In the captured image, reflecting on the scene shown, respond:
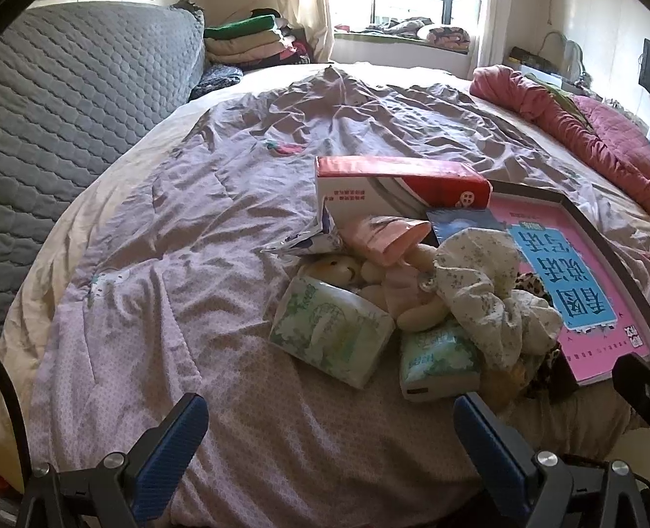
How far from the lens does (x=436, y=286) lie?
20.3 centimetres

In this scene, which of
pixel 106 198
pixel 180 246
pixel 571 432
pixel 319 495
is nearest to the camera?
pixel 319 495

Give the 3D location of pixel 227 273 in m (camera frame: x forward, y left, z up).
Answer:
(0.272, 0.091, -0.007)

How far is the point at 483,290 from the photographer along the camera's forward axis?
16.3cm

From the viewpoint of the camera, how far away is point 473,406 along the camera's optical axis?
8.9 centimetres

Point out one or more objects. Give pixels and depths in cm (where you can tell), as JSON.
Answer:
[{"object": "grey padded headboard", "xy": [41, 113]}, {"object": "green tissue pack", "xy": [331, 332], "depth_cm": 19.8}, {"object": "floral white cloth", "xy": [488, 285], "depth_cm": 16.3}, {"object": "smaller green pack", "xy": [439, 366], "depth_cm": 17.0}, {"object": "cream plush toy", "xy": [375, 273]}]

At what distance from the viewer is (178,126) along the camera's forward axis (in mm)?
696

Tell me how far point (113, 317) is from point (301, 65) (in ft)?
5.681

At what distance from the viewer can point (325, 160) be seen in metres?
0.302

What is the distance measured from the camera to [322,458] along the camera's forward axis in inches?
6.44

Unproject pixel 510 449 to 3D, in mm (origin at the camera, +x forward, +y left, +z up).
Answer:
(63, -54, -51)

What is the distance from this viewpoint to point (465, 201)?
0.909ft

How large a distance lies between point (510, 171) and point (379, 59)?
8.930 ft

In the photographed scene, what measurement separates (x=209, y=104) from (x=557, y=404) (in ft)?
3.591

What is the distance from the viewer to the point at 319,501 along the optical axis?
151mm

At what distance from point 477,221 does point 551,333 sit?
0.131m

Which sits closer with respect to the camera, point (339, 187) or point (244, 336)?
point (244, 336)

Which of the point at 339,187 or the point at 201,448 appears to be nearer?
the point at 201,448
